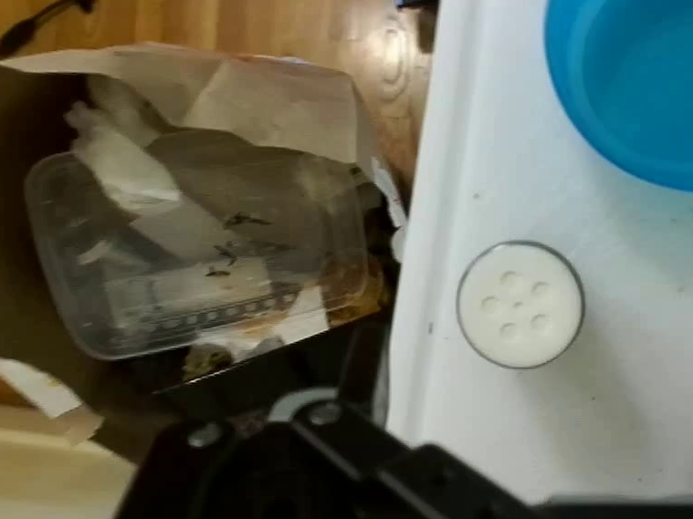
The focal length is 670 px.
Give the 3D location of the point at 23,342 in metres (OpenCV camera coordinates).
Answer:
(-0.208, 0.055, 0.470)

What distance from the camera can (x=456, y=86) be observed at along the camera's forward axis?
0.30 meters

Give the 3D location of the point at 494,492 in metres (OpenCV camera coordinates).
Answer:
(0.020, 0.031, 0.086)

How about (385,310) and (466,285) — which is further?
(385,310)

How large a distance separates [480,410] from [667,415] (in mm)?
82

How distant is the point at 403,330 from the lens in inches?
12.10

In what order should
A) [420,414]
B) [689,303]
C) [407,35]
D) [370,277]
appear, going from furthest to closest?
[407,35]
[370,277]
[420,414]
[689,303]

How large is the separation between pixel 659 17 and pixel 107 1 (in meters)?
1.41

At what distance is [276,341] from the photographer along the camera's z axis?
48.4 cm

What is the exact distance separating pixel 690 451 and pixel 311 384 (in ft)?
0.99

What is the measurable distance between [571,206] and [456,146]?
2.28 inches

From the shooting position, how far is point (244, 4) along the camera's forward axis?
4.553ft

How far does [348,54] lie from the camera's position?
132.7 cm

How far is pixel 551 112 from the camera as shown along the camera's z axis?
0.29 metres

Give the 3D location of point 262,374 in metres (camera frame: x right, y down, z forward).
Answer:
(-0.058, 0.081, 0.483)

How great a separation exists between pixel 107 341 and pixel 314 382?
15.5 cm

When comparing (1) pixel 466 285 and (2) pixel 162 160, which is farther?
(2) pixel 162 160

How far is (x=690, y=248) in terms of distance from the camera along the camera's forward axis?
10.69 inches

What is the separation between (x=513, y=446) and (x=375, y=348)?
0.593 feet

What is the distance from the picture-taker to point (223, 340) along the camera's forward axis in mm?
521

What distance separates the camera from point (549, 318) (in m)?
0.29

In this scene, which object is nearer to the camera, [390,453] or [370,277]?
[390,453]

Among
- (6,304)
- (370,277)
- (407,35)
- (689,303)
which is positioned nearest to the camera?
(689,303)
